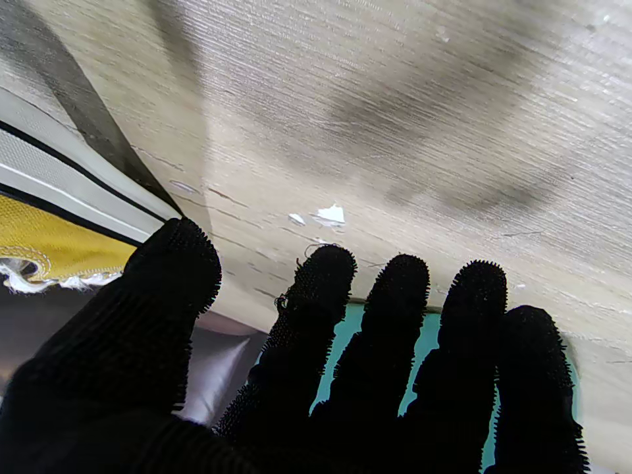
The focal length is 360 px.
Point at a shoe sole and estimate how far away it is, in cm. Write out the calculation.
Location: (16, 155)
Opposite edges: (21, 201), (51, 117)
Span in the image = √((51 - 21)² + (201 - 117)²) = 89 px
True span ≈ 3.4 cm
Depth = focal length × true span / span in the image = 360 × 3.4 / 89 = 13.8 cm
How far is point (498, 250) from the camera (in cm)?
15.5
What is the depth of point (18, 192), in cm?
13.6
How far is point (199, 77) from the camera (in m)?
0.127
